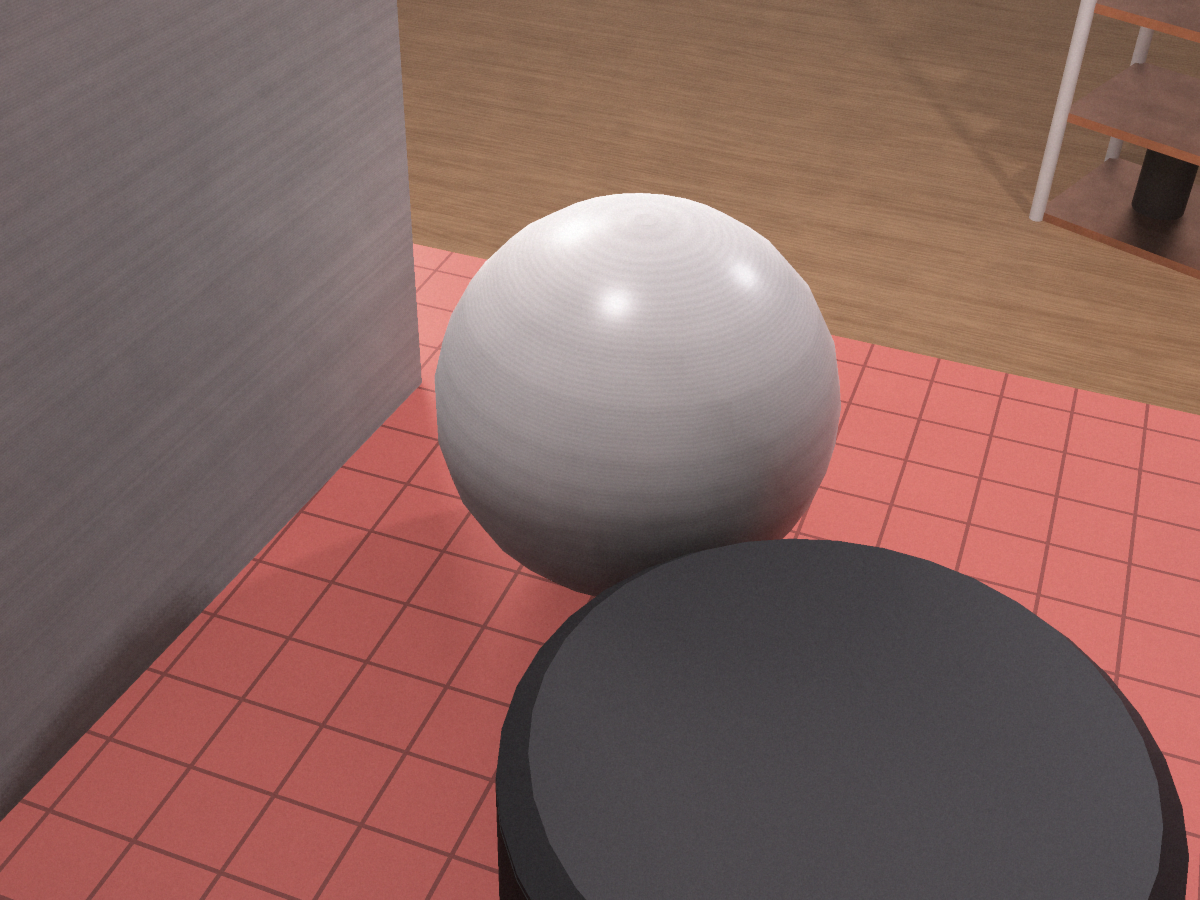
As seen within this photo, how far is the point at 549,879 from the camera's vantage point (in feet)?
0.525

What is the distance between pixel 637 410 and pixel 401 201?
87 millimetres

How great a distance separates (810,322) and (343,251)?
8.6cm

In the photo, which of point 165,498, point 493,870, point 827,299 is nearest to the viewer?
point 493,870

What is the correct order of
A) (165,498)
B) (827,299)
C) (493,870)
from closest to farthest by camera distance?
(493,870) < (165,498) < (827,299)

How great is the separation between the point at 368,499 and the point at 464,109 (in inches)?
79.73

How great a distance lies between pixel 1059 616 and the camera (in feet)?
0.797

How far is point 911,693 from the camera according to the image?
181 millimetres

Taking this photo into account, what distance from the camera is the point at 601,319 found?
20.2cm

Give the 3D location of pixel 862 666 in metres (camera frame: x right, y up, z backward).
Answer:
(0.034, -0.028, -0.185)

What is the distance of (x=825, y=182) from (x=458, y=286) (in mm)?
1792

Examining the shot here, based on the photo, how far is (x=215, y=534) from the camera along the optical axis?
23.6cm

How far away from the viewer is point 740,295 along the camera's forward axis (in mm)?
207

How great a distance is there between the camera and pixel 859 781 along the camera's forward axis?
17.0cm

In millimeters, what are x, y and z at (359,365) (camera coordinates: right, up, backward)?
(-45, 16, -266)

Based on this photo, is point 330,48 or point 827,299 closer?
point 330,48

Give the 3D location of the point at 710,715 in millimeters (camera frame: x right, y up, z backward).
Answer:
(14, -34, -178)

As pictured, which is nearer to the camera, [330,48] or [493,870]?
[493,870]

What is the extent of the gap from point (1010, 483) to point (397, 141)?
0.133m

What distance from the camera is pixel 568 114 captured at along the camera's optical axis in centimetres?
220.1

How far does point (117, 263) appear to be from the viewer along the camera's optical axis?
194mm

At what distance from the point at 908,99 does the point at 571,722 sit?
224.2 cm
